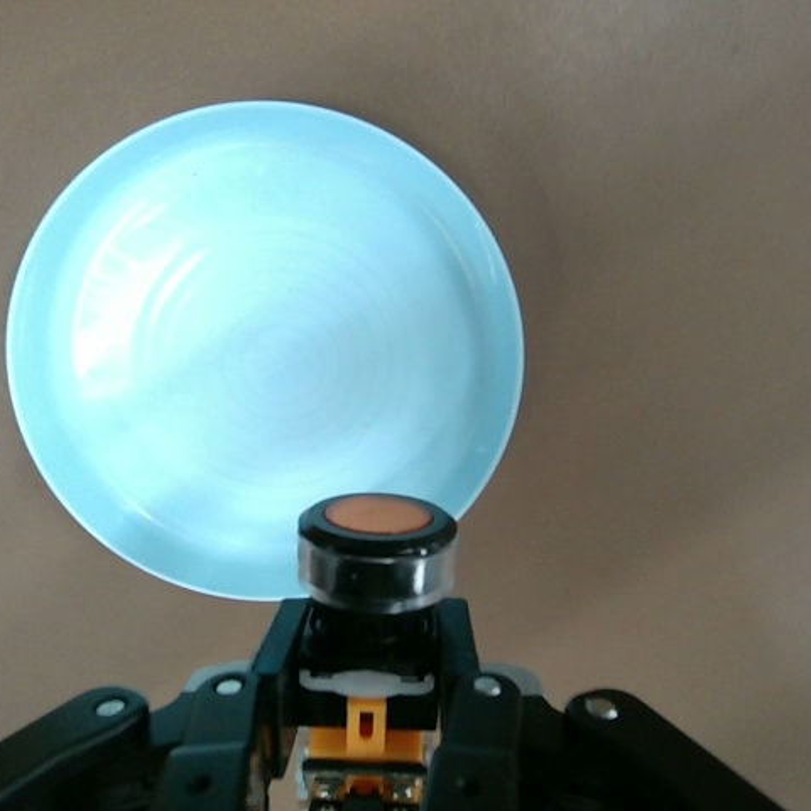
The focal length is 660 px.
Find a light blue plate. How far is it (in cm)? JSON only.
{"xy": [266, 313], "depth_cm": 24.6}
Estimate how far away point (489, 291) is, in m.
0.252
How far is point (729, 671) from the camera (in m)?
0.344
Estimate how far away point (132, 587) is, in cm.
26.8
